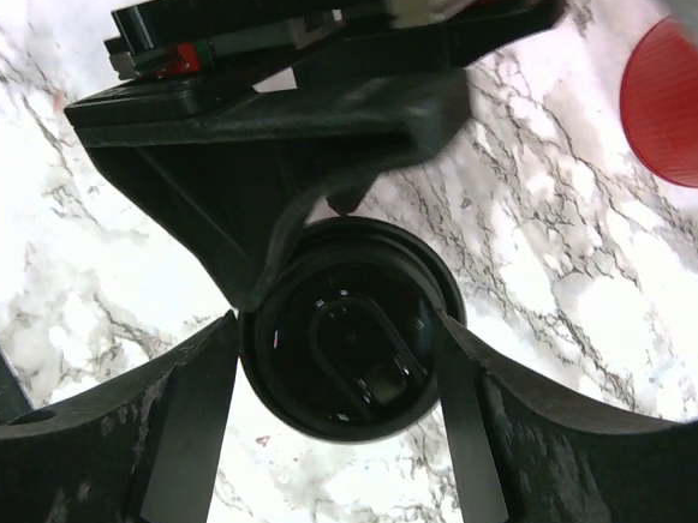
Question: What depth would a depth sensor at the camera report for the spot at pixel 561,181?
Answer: Approx. 0.278 m.

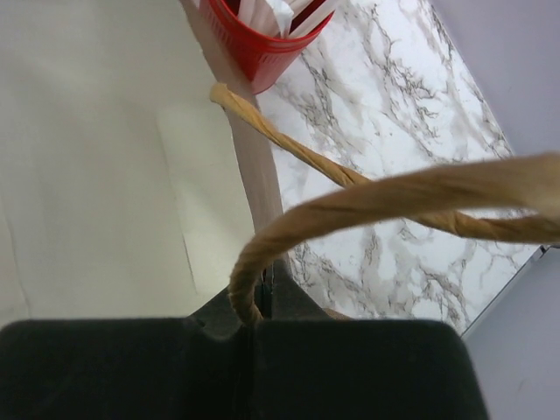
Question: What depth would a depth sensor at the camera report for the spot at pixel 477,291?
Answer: Approx. 0.524 m.

